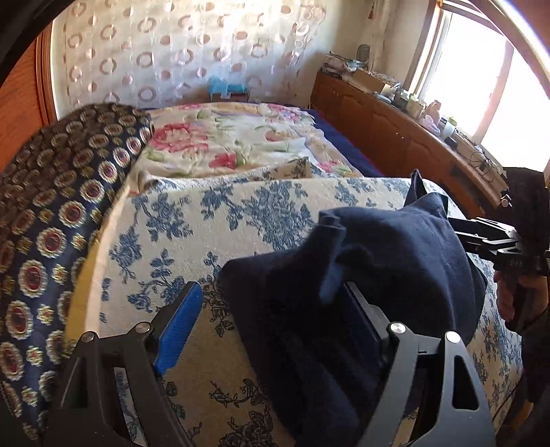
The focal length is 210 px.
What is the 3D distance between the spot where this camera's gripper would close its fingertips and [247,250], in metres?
0.04

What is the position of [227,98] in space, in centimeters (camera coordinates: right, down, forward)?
(-32.5, -102.4, 138.5)

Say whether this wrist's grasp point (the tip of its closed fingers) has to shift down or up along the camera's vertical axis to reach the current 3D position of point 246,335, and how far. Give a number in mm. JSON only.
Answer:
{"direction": "down", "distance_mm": 28}

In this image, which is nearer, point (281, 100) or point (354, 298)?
point (354, 298)

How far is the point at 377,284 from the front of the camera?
0.11 meters

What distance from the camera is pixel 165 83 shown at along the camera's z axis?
1.23 metres

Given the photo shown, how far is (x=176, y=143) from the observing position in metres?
0.63

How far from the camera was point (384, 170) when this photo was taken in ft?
4.49

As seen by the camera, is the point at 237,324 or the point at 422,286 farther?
the point at 237,324

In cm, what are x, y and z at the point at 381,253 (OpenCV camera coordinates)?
(6.4, 1.3, 11.1)

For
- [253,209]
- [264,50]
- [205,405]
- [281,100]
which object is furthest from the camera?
[281,100]

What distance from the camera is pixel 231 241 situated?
0.16 meters

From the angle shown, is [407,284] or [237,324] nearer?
[407,284]

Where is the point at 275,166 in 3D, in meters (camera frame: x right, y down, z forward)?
(0.015, -0.185, 0.584)

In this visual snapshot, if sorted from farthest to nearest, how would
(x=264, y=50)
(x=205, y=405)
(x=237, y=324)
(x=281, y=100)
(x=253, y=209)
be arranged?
(x=281, y=100), (x=264, y=50), (x=253, y=209), (x=237, y=324), (x=205, y=405)

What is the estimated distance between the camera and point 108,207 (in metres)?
0.10

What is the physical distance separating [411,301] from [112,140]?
0.22 metres

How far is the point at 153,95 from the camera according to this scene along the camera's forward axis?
125.4 cm

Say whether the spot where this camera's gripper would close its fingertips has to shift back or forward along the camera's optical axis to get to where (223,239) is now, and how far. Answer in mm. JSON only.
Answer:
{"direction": "forward", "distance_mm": 27}

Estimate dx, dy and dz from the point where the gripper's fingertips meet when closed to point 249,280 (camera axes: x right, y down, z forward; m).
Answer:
(-0.012, -0.006, -0.004)

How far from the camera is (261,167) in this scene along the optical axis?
0.59 meters

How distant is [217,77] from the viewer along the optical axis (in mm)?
1391

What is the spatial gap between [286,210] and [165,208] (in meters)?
0.11

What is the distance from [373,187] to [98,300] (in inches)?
12.01

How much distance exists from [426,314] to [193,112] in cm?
105.2

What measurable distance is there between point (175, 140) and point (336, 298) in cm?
73.5

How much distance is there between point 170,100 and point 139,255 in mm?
1794
